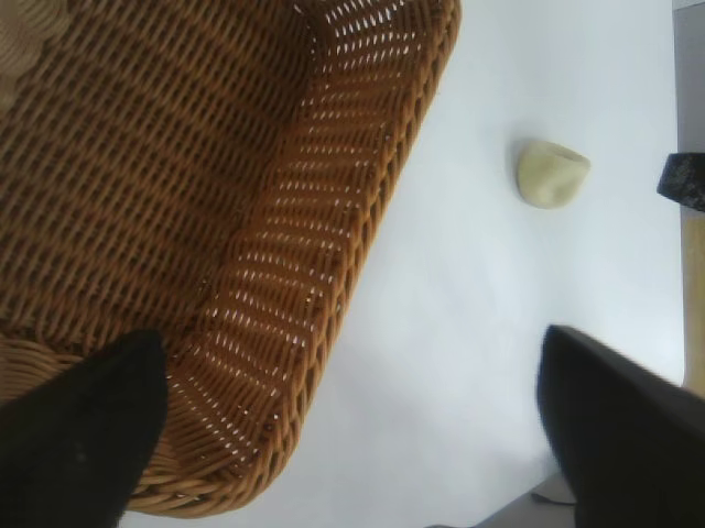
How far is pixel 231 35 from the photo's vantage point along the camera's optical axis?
30.1 cm

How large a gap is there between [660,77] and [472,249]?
1.084 ft

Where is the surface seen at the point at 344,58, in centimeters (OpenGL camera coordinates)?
(-0.9, 10.8, -32.4)

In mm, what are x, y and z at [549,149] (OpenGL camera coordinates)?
(160, 84, -480)

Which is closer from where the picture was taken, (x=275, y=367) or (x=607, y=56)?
(x=275, y=367)

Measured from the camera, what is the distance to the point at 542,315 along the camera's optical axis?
50.6cm

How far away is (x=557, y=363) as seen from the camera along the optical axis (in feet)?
0.351

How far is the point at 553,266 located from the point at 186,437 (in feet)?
1.220

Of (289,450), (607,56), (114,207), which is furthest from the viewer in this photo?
(607,56)

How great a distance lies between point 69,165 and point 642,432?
0.259m

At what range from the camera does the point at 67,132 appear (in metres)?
0.261

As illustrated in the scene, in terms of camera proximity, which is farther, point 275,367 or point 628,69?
point 628,69

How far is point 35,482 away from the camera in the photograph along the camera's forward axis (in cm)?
7.0

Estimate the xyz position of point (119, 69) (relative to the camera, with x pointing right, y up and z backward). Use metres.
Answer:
(-0.114, 0.085, -0.272)

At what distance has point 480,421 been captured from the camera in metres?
0.465

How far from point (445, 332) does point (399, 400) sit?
0.064 meters

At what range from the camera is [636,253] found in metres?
0.594

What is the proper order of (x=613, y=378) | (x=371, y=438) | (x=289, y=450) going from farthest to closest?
1. (x=371, y=438)
2. (x=289, y=450)
3. (x=613, y=378)

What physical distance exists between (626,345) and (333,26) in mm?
455

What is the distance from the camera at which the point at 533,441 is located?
0.508m

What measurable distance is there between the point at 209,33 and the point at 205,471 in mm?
211

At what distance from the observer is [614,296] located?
573mm
